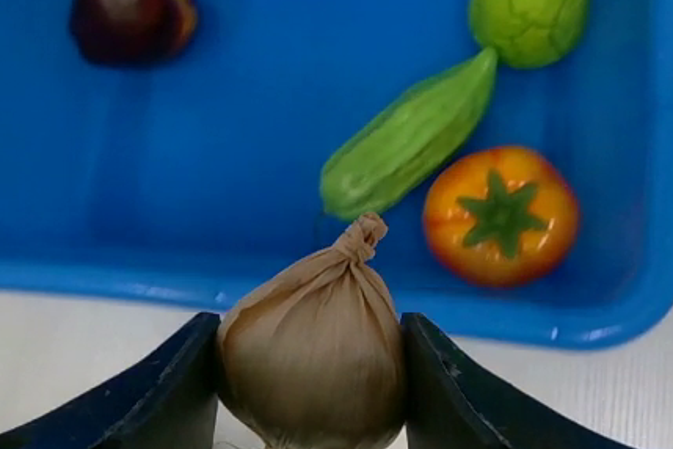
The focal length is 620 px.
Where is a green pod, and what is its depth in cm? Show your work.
Location: (422, 127)
Opposite edges: (326, 212), (496, 63)
Size in the image = sqrt((496 - 326)^2 + (212 - 63)^2) = 226 px
True size ≈ 13.0 cm
Distance from the camera = focal length * true size / size in the image = 620 * 13.0 / 226 = 35.7 cm
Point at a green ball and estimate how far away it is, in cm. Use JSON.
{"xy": [531, 2], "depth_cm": 32.6}
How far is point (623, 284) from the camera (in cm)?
25.4
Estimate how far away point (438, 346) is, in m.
0.12
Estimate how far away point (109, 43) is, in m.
0.40
